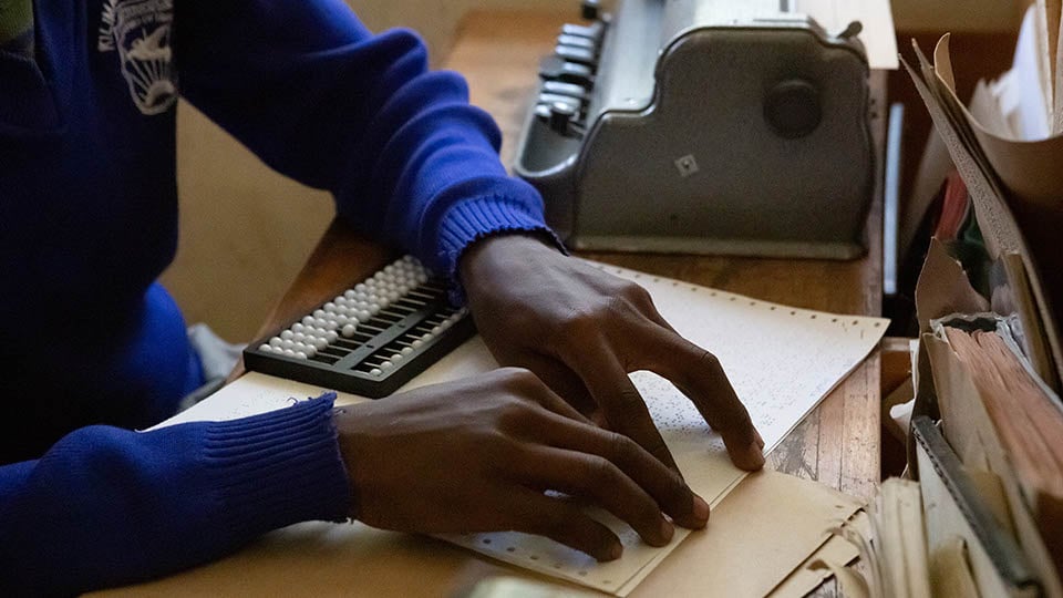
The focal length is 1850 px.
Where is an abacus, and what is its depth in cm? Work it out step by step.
Pixel: (368, 333)
Endpoints: (250, 369), (465, 309)
Span in the image = sqrt((465 - 250)^2 + (369 - 309)^2) = 223 px
Real span ≈ 12.5 cm
Distance from the camera = focal length * real span / span in the image = 1850 * 12.5 / 223 = 103.7 cm
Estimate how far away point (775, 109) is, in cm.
114.0
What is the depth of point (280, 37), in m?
1.191
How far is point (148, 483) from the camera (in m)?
0.860
